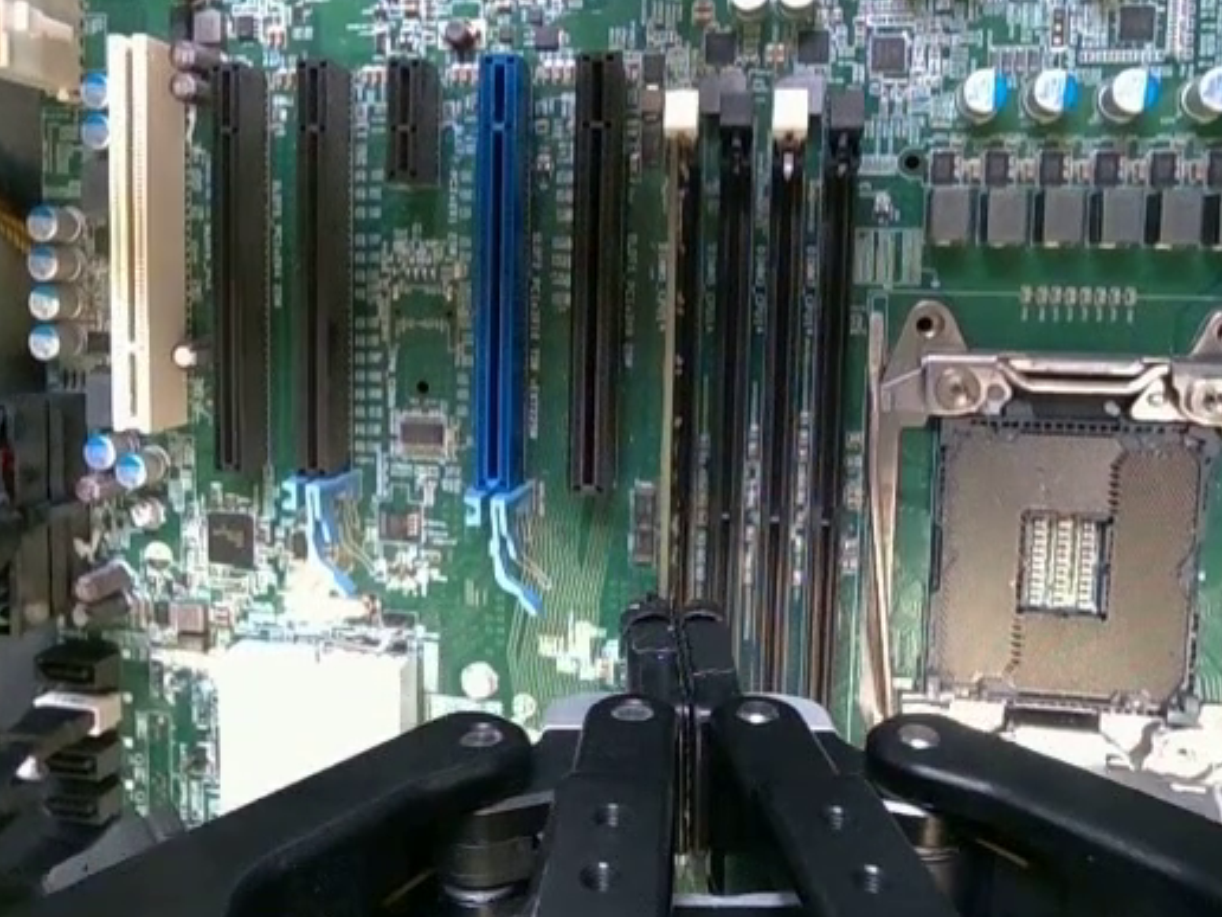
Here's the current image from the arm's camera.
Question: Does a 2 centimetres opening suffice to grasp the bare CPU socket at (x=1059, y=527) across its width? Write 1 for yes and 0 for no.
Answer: 0

